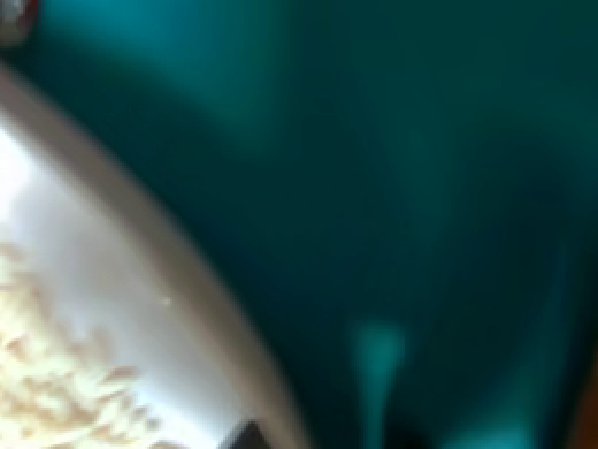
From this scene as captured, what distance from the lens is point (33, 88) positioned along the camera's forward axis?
0.084 m

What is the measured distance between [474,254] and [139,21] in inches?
1.73

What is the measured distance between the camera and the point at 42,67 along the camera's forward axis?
0.082 meters

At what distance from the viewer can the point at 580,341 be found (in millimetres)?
84

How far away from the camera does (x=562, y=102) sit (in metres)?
0.073

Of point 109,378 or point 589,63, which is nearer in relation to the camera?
point 589,63

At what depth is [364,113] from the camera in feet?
0.256

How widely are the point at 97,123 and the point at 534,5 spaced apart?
48 millimetres

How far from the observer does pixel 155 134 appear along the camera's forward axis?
8.4cm

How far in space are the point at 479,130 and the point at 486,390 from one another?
33mm

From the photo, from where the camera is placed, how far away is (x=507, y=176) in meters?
0.078

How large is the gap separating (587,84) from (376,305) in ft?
0.111

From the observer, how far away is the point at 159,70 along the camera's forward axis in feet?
0.263

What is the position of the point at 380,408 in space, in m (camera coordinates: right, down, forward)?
(0.010, 0.023, 0.093)

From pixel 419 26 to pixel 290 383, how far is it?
47 millimetres

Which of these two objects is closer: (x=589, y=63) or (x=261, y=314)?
(x=589, y=63)

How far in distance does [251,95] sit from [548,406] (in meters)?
0.050

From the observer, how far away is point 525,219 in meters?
0.079

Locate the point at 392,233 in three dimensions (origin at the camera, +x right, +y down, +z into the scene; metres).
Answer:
(0.010, 0.001, 0.083)

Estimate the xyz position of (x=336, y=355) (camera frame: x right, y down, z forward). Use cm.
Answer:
(0.5, 1.6, 9.1)
